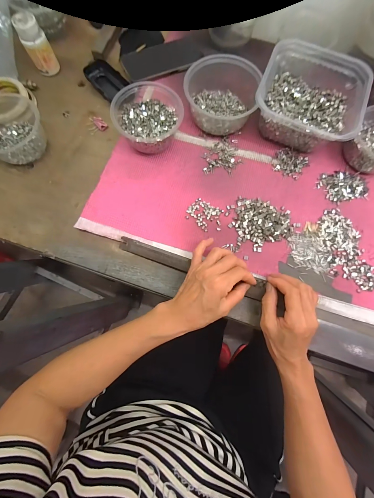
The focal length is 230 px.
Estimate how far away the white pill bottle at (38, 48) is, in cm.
43.2
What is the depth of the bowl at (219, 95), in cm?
40.7
